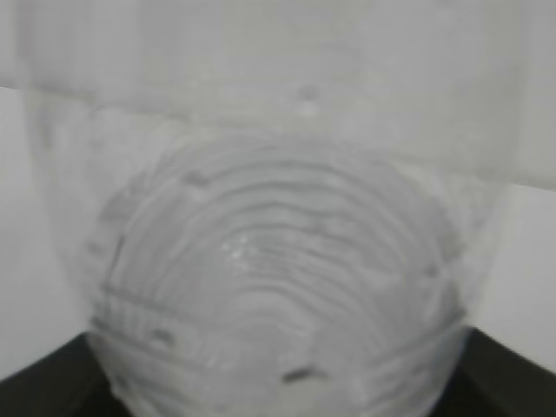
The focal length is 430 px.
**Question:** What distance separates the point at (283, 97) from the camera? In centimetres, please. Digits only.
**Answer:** 43.5

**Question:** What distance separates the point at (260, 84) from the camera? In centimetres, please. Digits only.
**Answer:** 43.5

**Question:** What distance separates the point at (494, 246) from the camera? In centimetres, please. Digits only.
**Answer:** 33.4

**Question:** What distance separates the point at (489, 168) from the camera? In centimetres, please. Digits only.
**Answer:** 42.2

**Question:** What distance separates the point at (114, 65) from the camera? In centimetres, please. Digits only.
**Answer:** 47.2

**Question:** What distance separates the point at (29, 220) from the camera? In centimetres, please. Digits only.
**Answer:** 34.4

